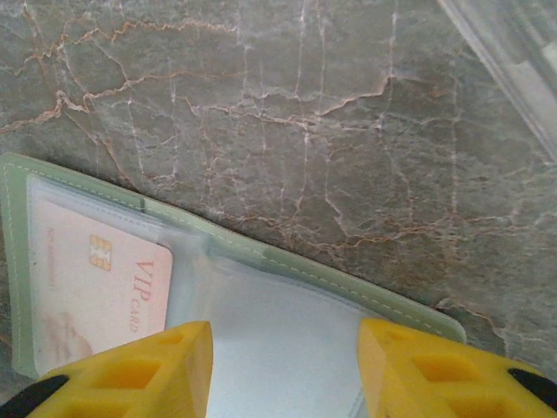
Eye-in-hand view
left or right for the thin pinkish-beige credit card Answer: left
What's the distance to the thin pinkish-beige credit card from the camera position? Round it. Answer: 12 cm
